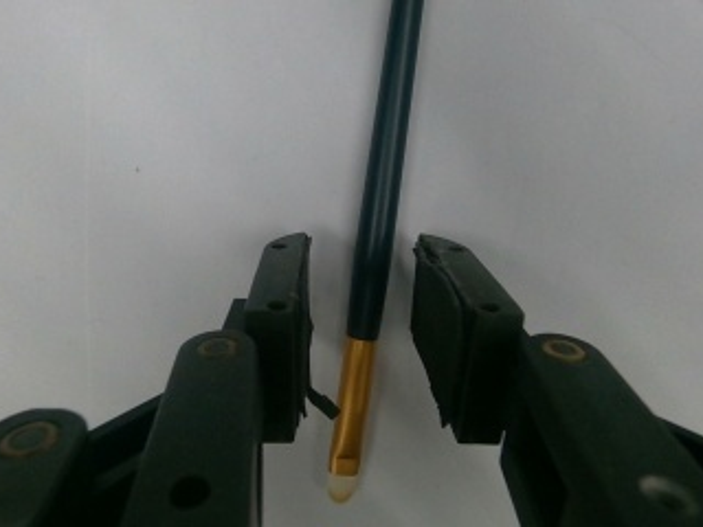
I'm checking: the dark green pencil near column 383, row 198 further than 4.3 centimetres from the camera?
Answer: yes
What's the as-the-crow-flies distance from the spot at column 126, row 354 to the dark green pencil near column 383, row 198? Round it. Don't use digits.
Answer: seven centimetres
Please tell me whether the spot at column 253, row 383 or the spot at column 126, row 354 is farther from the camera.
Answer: the spot at column 126, row 354
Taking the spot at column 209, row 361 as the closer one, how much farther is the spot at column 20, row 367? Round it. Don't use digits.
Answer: five centimetres
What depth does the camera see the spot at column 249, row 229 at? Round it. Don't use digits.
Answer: eleven centimetres
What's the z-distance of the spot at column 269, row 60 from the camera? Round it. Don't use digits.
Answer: ten centimetres
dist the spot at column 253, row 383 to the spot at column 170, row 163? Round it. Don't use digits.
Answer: seven centimetres
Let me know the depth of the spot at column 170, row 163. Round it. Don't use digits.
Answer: eleven centimetres
